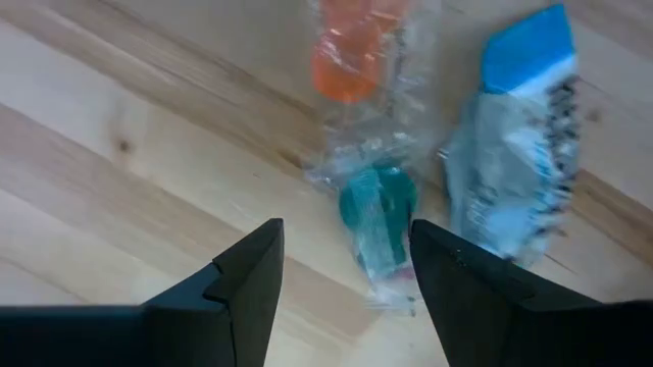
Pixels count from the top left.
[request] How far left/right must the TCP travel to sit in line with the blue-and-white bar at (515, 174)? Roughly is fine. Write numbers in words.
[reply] Right by forty-two millimetres.
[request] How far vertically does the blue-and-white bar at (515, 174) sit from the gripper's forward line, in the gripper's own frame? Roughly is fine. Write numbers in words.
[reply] Up by twenty-five millimetres.
